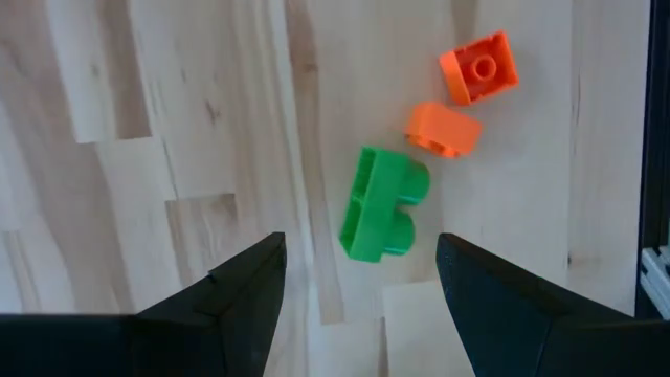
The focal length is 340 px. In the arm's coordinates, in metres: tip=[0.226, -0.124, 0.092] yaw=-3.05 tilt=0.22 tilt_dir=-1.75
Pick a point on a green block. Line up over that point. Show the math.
Green block: at (392, 182)
Spot straight below the gripper: (343, 198)
Gap right in the picture: about 0.024 m
Gap up in the picture: about 0.014 m
Picture right, in the arm's axes = (cos(yaw), sin(yaw)) = (cos(-3.05), sin(-3.05)) = (-0.996, -0.091)
Picture up, in the arm's axes = (-sin(yaw), cos(yaw)) = (0.091, -0.996)
Move = gap right * picture right + gap up * picture up = 0.024 * (-0.996, -0.091) + 0.014 * (0.091, -0.996) = (-0.023, -0.016) m
Target = tip + move = (0.226, -0.124) + (-0.023, -0.016) = (0.203, -0.140) m
Distance to move = sqrt((-0.023)^2 + (-0.016)^2) = 0.028 m
Lined up to begin with (within 0.02 m)? 0.028 >= 0.02, so no
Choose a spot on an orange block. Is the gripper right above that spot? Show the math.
Orange block: at (477, 64)
Spot straight below the gripper: (343, 198)
Gap right in the picture: about 0.076 m
Gap up in the picture: about 0.080 m
Picture right, in the arm's axes = (cos(yaw), sin(yaw)) = (cos(-3.05), sin(-3.05)) = (-0.996, -0.091)
Picture up, in the arm's axes = (-sin(yaw), cos(yaw)) = (0.091, -0.996)
Move = gap right * picture right + gap up * picture up = 0.076 * (-0.996, -0.091) + 0.080 * (0.091, -0.996) = (-0.068, -0.087) m
Target = tip + move = (0.226, -0.124) + (-0.068, -0.087) = (0.158, -0.211) m
Distance to move = sqrt((-0.068)^2 + (-0.087)^2) = 0.110 m
Lined up (within 0.02 m)? 0.110 >= 0.02, so no
